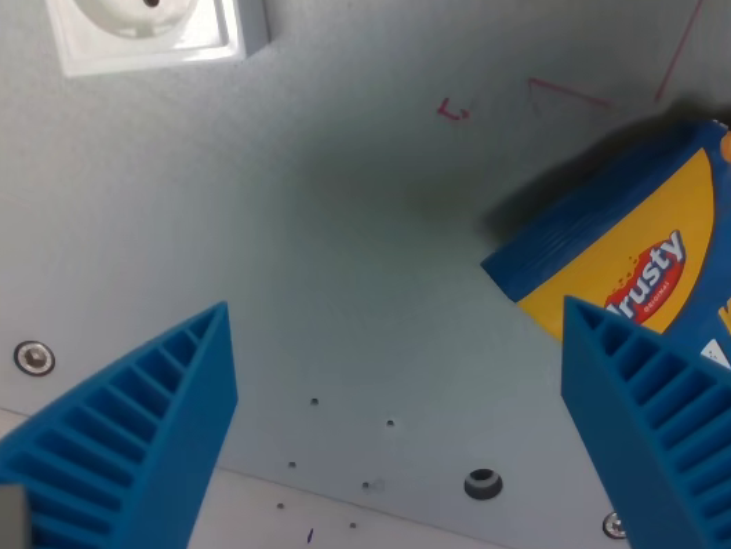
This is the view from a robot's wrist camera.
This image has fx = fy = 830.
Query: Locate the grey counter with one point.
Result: <359, 237>
